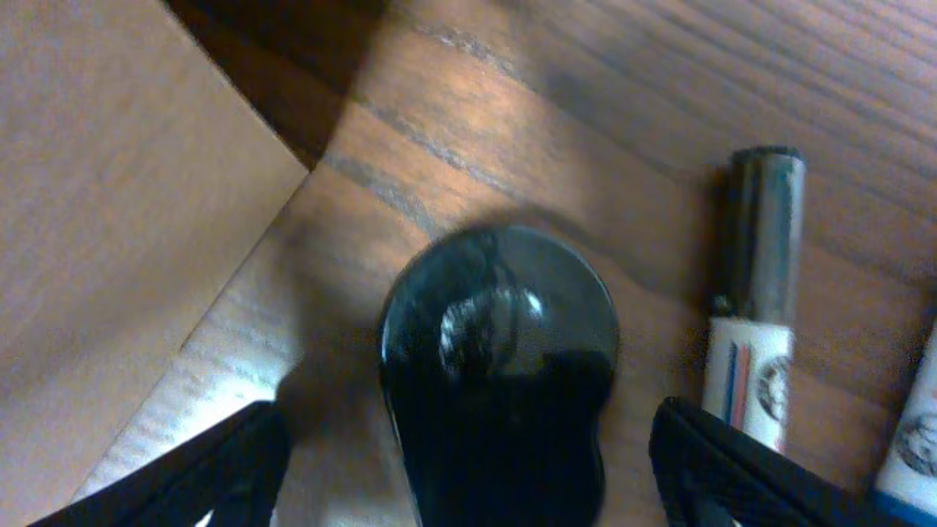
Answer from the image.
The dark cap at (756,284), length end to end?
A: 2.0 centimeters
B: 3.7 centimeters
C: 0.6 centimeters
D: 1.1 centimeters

B

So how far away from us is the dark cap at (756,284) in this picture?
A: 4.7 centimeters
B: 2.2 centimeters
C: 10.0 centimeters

C

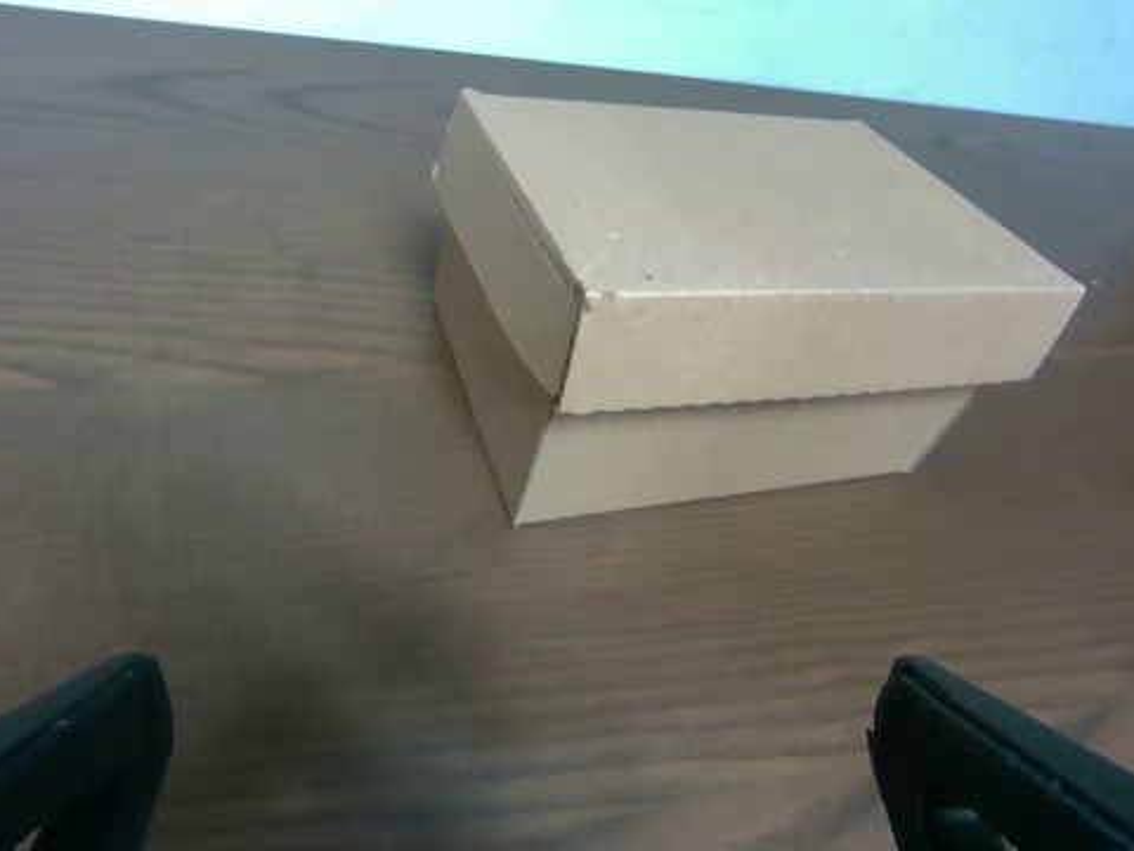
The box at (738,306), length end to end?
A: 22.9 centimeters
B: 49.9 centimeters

A

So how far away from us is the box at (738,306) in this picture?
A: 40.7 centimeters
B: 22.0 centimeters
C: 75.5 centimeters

B

